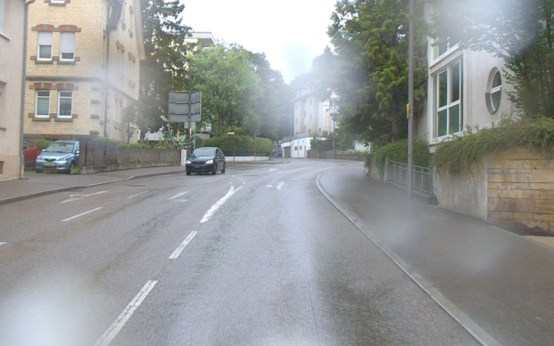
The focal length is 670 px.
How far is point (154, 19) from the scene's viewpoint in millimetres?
55398

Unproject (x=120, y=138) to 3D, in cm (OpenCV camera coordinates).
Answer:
(-981, -205, 4212)

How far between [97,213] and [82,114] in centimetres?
2309

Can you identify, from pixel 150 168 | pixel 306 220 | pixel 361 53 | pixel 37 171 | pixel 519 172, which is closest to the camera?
pixel 519 172

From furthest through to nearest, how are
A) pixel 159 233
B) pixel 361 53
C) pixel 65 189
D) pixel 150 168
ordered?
pixel 150 168 > pixel 361 53 > pixel 65 189 > pixel 159 233

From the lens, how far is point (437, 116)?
2455cm

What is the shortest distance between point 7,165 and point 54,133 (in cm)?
1390

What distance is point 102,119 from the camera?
125 feet

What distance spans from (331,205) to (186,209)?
4.01 metres

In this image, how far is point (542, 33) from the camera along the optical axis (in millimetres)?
16311

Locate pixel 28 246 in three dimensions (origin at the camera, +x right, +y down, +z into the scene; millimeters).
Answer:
(-3770, 1059, 10218)

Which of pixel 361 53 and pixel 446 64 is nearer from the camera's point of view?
pixel 446 64

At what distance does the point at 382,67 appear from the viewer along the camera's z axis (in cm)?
2924

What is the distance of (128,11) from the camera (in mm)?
43236

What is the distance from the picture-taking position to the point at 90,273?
8.14 metres

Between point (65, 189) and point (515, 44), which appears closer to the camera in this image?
point (515, 44)

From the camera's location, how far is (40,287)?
7.21 meters

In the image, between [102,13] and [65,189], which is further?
[102,13]

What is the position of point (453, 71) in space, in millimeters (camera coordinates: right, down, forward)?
(6661, -3646, 25527)

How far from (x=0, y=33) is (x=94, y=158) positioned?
10.3m

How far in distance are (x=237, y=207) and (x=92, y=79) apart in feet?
74.5

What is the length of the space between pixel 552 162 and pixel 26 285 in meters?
9.13

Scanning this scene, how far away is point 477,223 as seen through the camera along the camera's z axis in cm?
1331
